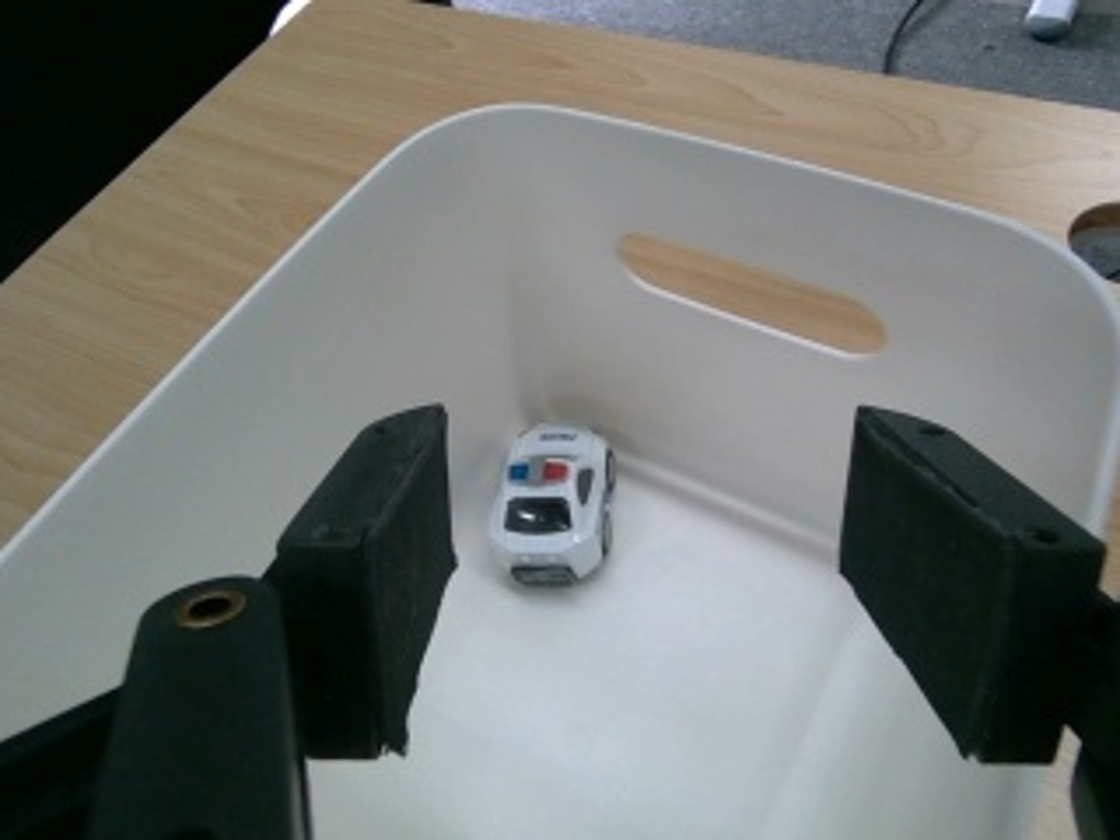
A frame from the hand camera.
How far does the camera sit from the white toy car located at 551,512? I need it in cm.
26.1 centimetres
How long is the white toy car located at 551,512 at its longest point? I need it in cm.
6.0 centimetres
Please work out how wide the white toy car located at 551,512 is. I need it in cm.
4.1 centimetres
